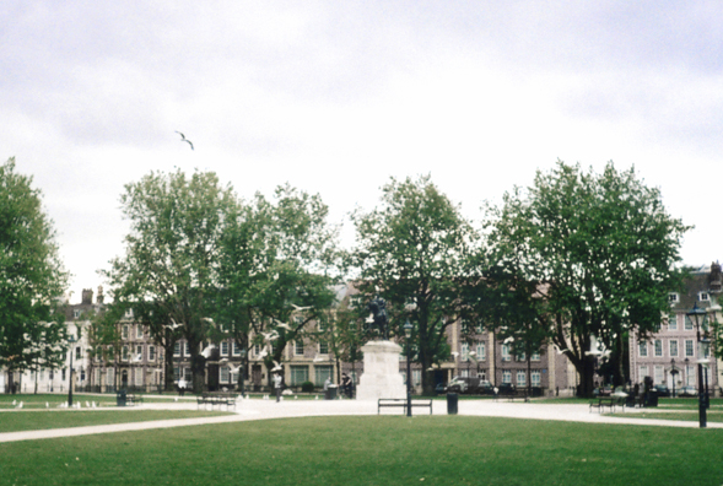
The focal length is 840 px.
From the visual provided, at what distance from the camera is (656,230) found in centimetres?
5370

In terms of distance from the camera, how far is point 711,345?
7711 cm

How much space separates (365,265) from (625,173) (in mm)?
19932

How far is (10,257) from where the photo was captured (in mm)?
51231

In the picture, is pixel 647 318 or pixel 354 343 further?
pixel 354 343

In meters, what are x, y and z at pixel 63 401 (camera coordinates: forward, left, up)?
(44.18, 16.04, -8.55)

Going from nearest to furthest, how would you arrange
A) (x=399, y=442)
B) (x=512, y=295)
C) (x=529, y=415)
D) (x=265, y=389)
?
(x=399, y=442) → (x=529, y=415) → (x=512, y=295) → (x=265, y=389)

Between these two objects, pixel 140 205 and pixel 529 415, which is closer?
pixel 529 415

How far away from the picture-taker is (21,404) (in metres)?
39.1

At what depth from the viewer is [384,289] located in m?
63.6

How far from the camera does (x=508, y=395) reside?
6652 centimetres

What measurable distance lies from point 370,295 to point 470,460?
1988 inches

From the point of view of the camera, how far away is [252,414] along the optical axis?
107 ft

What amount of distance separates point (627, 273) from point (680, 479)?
42.0 meters

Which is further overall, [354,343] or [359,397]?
[354,343]

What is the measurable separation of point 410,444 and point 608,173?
42430mm

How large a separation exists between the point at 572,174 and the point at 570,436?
39.2 metres

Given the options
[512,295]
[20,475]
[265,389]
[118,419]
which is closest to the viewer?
[20,475]

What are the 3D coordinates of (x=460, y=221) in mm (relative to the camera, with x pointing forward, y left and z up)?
(64114, -7462, 1613)

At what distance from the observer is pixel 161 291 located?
6206cm

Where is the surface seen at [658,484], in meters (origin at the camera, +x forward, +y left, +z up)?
(11.92, -4.11, -3.35)

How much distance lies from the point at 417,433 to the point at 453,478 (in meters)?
9.01

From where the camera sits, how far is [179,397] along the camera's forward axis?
56.4 meters
